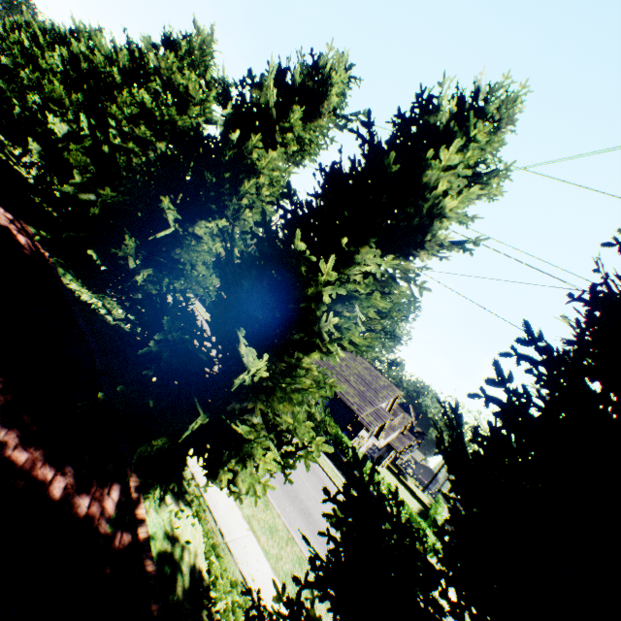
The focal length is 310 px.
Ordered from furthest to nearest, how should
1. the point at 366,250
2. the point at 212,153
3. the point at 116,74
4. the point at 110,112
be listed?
the point at 116,74
the point at 110,112
the point at 212,153
the point at 366,250

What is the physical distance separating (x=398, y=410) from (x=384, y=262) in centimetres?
3353

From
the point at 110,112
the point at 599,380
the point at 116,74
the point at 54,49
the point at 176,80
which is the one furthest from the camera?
the point at 54,49

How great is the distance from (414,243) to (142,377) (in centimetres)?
551

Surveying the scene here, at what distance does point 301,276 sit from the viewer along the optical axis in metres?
5.48

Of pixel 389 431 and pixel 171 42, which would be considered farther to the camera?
pixel 389 431

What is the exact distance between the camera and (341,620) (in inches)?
110

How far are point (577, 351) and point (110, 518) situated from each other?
20.3ft

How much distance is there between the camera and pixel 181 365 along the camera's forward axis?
17.0 ft

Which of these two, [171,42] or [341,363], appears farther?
[341,363]

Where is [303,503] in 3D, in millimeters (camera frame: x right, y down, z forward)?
(-274, 7240, 11672)

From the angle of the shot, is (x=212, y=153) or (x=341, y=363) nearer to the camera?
(x=212, y=153)

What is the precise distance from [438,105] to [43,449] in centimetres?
851

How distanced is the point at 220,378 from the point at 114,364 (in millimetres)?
1881

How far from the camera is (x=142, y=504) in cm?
442

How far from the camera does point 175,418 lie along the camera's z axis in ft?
15.6

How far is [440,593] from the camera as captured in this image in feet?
12.3

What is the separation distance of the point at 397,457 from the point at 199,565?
62.5 meters

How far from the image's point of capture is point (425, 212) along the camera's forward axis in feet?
18.5

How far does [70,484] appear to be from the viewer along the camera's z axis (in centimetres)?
387

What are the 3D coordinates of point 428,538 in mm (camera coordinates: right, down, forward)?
(7089, 13683, 18672)

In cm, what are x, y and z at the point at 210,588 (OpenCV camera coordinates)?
(-156, 432, 482)

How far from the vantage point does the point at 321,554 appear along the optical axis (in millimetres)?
9617
